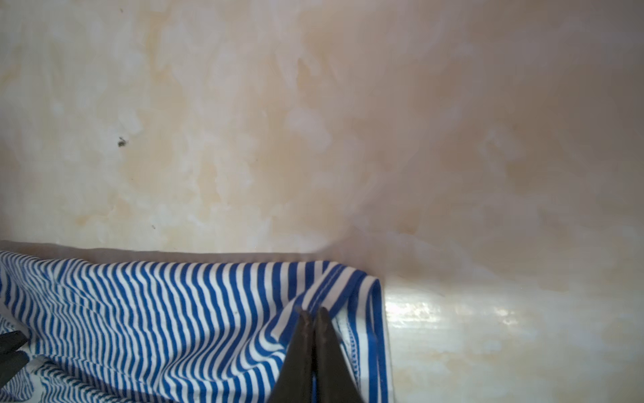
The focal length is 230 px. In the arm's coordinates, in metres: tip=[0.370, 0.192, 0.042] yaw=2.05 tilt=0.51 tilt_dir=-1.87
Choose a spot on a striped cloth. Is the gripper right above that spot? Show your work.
Striped cloth: at (142, 330)
Going straight down, the gripper lands at: (322, 303)
Offset right in the picture: about -0.140 m
Offset up in the picture: about -0.052 m
Picture right, in the arm's axes = (cos(yaw), sin(yaw)) = (cos(2.05), sin(2.05)) = (-0.461, 0.887)
Picture up, in the arm's axes = (-sin(yaw), cos(yaw)) = (-0.887, -0.461)
Move = offset right * picture right + offset up * picture up = -0.140 * (-0.461, 0.887) + (-0.052) * (-0.887, -0.461) = (0.111, -0.100) m
Goal = tip + move = (0.370, 0.192) + (0.111, -0.100) = (0.481, 0.092) m
Distance to move = sqrt(0.111^2 + (-0.100)^2) = 0.149 m
Lined up (within 0.02 m)? 0.149 >= 0.02, so no
